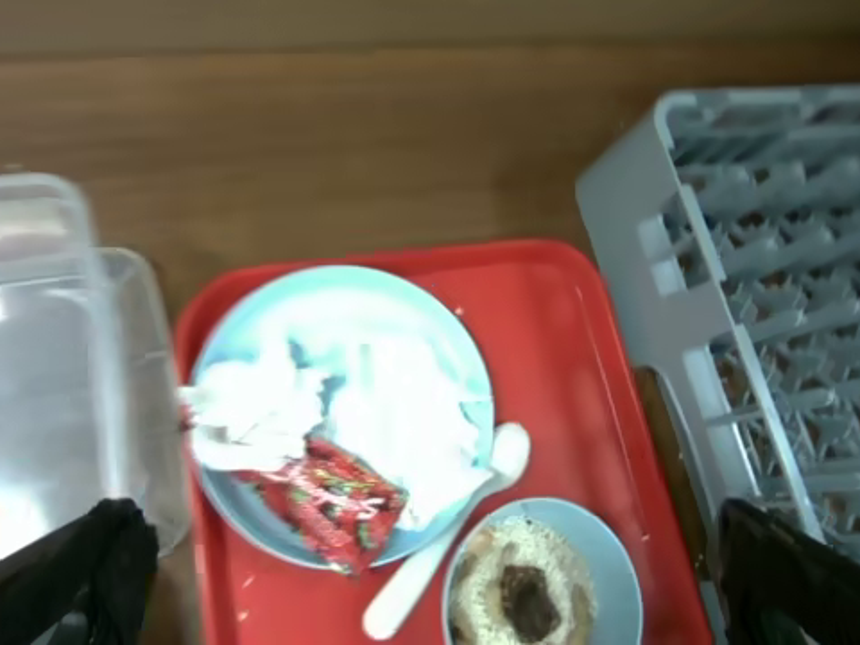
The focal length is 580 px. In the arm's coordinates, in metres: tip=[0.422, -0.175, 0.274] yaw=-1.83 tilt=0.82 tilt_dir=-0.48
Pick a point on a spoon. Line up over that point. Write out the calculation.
Spoon: at (386, 615)
Going straight down, the gripper lands at: (328, 530)
Gap right in the picture ~ 0.038 m
Gap up in the picture ~ -0.048 m
Picture right, in the arm's axes = (cos(yaw), sin(yaw)) = (cos(-1.83), sin(-1.83)) = (-0.256, -0.967)
Picture up, in the arm's axes = (-sin(yaw), cos(yaw)) = (0.967, -0.256)
Move = gap right * picture right + gap up * picture up = 0.038 * (-0.256, -0.967) + (-0.048) * (0.967, -0.256) = (-0.056, -0.024) m
Target = tip + move = (0.422, -0.175) + (-0.056, -0.024) = (0.366, -0.199) m
Length of the move = sqrt((-0.056)**2 + (-0.024)**2) = 0.061 m
Lined up before moving (within 0.02 m)? 0.061 >= 0.02, so no
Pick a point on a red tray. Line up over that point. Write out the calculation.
Red tray: at (522, 287)
Going straight down, the gripper lands at: (328, 530)
Gap right in the picture ~ 0.132 m
Gap up in the picture ~ 0.170 m
Picture right, in the arm's axes = (cos(yaw), sin(yaw)) = (cos(-1.83), sin(-1.83)) = (-0.256, -0.967)
Picture up, in the arm's axes = (-sin(yaw), cos(yaw)) = (0.967, -0.256)
Move = gap right * picture right + gap up * picture up = 0.132 * (-0.256, -0.967) + 0.170 * (0.967, -0.256) = (0.131, -0.171) m
Target = tip + move = (0.422, -0.175) + (0.131, -0.171) = (0.553, -0.346) m
Length of the move = sqrt(0.131**2 + (-0.171)**2) = 0.215 m
Lined up before moving (within 0.02 m)? 0.215 >= 0.02, so no
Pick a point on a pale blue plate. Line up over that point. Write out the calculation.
Pale blue plate: at (326, 303)
Going straight down, the gripper lands at: (328, 530)
Gap right in the picture ~ -0.010 m
Gap up in the picture ~ 0.138 m
Picture right, in the arm's axes = (cos(yaw), sin(yaw)) = (cos(-1.83), sin(-1.83)) = (-0.256, -0.967)
Picture up, in the arm's axes = (-sin(yaw), cos(yaw)) = (0.967, -0.256)
Move = gap right * picture right + gap up * picture up = -0.010 * (-0.256, -0.967) + 0.138 * (0.967, -0.256) = (0.136, -0.026) m
Target = tip + move = (0.422, -0.175) + (0.136, -0.026) = (0.558, -0.201) m
Length of the move = sqrt(0.136**2 + (-0.026)**2) = 0.138 m
Lined up before moving (within 0.02 m)? 0.138 >= 0.02, so no
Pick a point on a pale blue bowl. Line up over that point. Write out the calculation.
Pale blue bowl: at (620, 579)
Going straight down, the gripper lands at: (328, 530)
Gap right in the picture ~ 0.173 m
Gap up in the picture ~ -0.028 m
Picture right, in the arm's axes = (cos(yaw), sin(yaw)) = (cos(-1.83), sin(-1.83)) = (-0.256, -0.967)
Picture up, in the arm's axes = (-sin(yaw), cos(yaw)) = (0.967, -0.256)
Move = gap right * picture right + gap up * picture up = 0.173 * (-0.256, -0.967) + (-0.028) * (0.967, -0.256) = (-0.071, -0.160) m
Target = tip + move = (0.422, -0.175) + (-0.071, -0.160) = (0.351, -0.335) m
Length of the move = sqrt((-0.071)**2 + (-0.160)**2) = 0.175 m
Lined up before moving (within 0.02 m)? 0.175 >= 0.02, so no
